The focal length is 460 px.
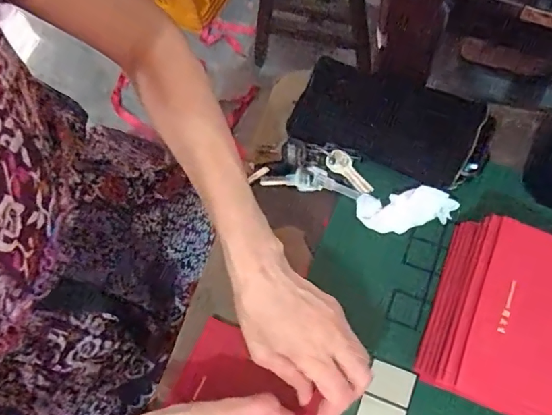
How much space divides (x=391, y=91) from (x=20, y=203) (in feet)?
1.30

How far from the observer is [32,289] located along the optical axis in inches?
13.75

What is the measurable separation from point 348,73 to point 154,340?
398mm

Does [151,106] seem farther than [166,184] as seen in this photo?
No

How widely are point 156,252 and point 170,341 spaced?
0.437 ft

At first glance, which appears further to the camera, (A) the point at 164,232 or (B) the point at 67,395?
(A) the point at 164,232

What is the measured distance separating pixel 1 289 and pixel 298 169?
0.27 metres

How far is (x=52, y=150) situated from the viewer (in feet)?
1.19

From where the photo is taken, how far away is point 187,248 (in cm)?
57.5

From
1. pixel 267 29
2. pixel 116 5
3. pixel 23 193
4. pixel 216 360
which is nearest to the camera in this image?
pixel 23 193

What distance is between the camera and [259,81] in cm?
116.2

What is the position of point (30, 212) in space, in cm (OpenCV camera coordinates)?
(-16.7, 0.4, 32.8)

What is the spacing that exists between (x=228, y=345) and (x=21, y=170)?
226 millimetres

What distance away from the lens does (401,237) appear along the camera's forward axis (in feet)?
1.47

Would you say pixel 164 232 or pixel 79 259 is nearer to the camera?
pixel 79 259

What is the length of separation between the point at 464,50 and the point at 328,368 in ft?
1.06

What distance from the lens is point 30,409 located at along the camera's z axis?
456 millimetres

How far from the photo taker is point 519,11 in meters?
0.36

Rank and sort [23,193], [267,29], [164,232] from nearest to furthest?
[23,193], [164,232], [267,29]

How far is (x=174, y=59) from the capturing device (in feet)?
1.31

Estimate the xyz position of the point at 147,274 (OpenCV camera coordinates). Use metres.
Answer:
(-0.141, 0.074, 0.524)

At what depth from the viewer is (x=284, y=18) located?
1018 mm

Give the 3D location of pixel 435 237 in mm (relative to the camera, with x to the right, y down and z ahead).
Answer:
(156, 29, 442)
